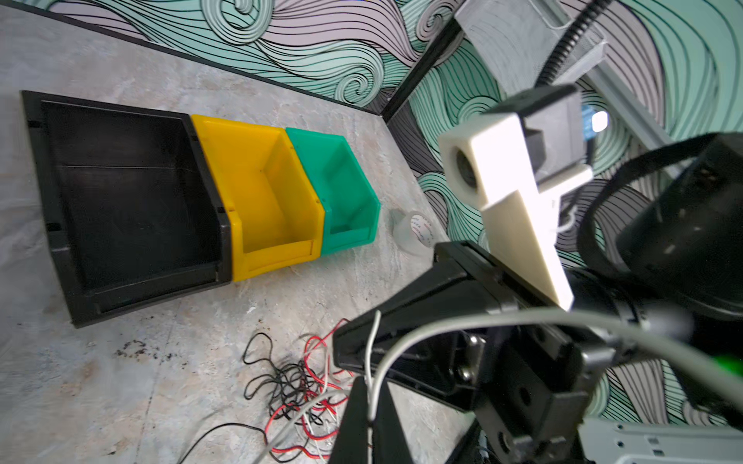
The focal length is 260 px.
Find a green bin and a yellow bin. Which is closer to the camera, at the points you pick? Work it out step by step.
Green bin: pixel (349, 200), depth ≈ 47.6 cm
Yellow bin: pixel (269, 197), depth ≈ 40.7 cm
Compare the depths: 40.7 < 47.6
Answer: yellow bin
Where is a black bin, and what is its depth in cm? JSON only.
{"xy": [135, 216], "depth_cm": 28.7}
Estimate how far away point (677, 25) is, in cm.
44.0
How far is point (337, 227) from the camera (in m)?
0.467
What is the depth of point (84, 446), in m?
0.198
